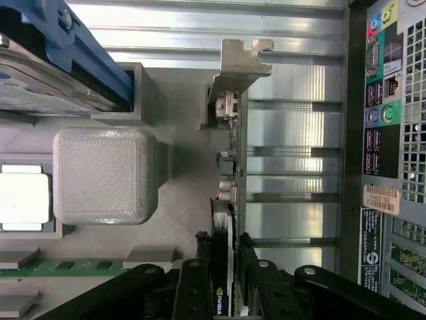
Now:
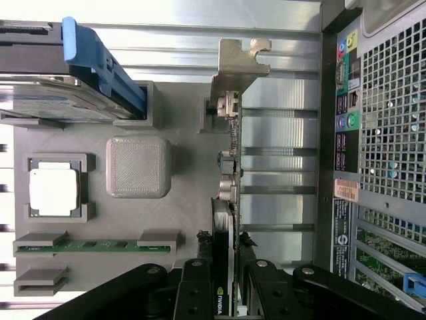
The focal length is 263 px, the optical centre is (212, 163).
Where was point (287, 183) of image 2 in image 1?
[304, 190]
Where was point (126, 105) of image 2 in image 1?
[102, 90]
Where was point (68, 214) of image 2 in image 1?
[39, 228]
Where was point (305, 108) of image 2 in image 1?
[326, 100]
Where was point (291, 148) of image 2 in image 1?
[309, 147]
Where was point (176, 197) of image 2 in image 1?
[171, 206]
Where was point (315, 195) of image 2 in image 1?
[338, 204]
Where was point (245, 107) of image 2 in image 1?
[254, 99]
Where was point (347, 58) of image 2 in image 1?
[382, 36]
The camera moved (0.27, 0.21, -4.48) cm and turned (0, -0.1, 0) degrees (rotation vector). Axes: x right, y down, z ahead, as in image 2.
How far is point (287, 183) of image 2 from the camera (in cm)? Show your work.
Same point in image 1: (304, 190)
Lens distortion: small
Corrected for the turn = (304, 190) rotated by (0, 0.1, 0) degrees = (305, 190)
Shift in x = 305 - 287 = 18 px
Pixels from centre = 305 - 212 = 93 px
Depth = (focal length * move right - pixels from centre * move ahead) / shift = (263 * 0.27 - 93 * (-4.48)) / 18 = (71.01 - (-416.64)) / 18 = 487.65 / 18 = 27.1 cm
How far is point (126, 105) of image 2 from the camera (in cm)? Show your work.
Same point in image 1: (102, 90)
Lens distortion: small
Corrected for the turn = (102, 90) rotated by (0, 0.1, 0) degrees = (103, 90)
Shift in x = 103 - 126 = -23 px
Pixels from centre = 103 - 212 = -109 px
Depth = (focal length * move right - pixels from centre * move ahead) / shift = (263 * 0.27 - (-109) * (-4.48)) / (-23) = (71.01 - 488.32) / (-23) = -417.31 / (-23) = 18.1 cm
